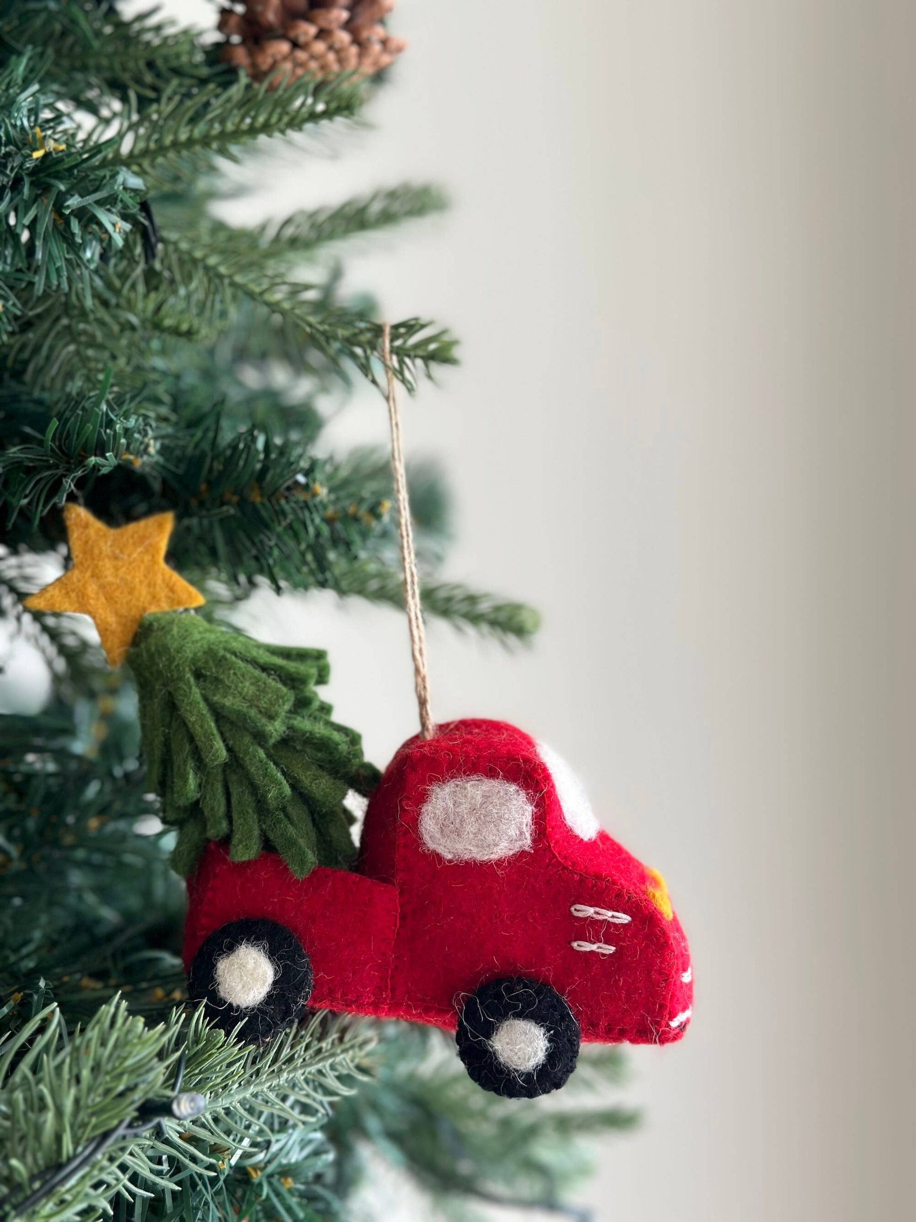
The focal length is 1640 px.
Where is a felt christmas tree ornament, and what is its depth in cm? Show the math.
Location: (426, 859)
Edges: (54, 584), (664, 1042)
Size in the image = √((664 − 54)² + (1042 − 584)²) = 763 px
True size ≈ 14.6 cm
Distance = focal length × true size ÷ size in the image = 1640 × 14.6 ÷ 763 = 31.4 cm
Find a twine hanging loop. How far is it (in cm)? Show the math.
Location: (408, 546)
Edges: (386, 323), (426, 737)
Size in the image = √((426 − 386)² + (737 − 323)²) = 416 px
True size ≈ 8.6 cm
Distance = focal length × true size ÷ size in the image = 1640 × 8.6 ÷ 416 = 33.9 cm
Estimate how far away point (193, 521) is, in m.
0.36
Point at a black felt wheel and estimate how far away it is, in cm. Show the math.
Location: (518, 1038)
Edges: (467, 1000), (568, 1075)
Size in the image = √((568 − 467)² + (1075 − 1000)²) = 126 px
True size ≈ 2.3 cm
Distance = focal length × true size ÷ size in the image = 1640 × 2.3 ÷ 126 = 29.9 cm
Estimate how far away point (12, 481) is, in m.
0.32
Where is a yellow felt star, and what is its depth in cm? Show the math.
Location: (116, 577)
Edges: (26, 599), (173, 570)
Size in the image = √((173 − 26)² + (599 − 570)²) = 150 px
True size ≈ 3.1 cm
Distance = focal length × true size ÷ size in the image = 1640 × 3.1 ÷ 150 = 33.9 cm
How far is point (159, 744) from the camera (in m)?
0.32
